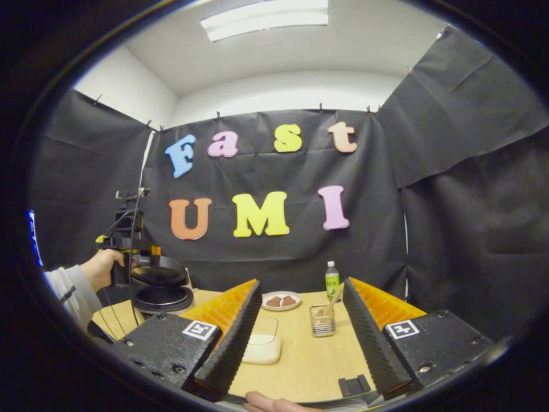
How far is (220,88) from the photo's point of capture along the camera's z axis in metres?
1.778

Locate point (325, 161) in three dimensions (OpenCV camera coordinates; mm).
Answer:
(330, -338, 1146)

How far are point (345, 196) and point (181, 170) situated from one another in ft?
3.779

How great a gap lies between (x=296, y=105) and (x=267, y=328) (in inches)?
62.67

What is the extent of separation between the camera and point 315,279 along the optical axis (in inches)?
41.16

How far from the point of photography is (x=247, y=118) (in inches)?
48.85

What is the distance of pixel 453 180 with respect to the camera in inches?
20.89

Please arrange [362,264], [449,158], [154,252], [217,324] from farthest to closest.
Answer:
1. [362,264]
2. [449,158]
3. [154,252]
4. [217,324]

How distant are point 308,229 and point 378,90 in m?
1.979

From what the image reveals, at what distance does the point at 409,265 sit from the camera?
35.05 inches

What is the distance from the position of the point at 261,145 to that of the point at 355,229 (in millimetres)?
890

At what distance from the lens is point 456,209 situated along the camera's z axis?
1.732 ft

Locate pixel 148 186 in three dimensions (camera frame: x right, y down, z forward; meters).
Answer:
(-0.961, -0.171, 1.141)

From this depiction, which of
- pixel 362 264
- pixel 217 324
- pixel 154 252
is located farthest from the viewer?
pixel 362 264

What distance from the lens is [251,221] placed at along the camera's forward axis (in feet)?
3.765

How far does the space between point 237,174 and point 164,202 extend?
1.903 ft

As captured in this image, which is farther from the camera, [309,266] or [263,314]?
[309,266]

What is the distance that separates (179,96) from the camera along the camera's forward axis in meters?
1.907

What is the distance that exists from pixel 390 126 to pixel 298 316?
1.369 metres

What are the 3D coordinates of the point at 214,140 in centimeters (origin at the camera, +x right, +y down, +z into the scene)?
(-45.3, -54.2, 123.2)

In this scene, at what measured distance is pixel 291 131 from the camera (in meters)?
1.214

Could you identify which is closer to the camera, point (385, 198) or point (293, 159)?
point (385, 198)
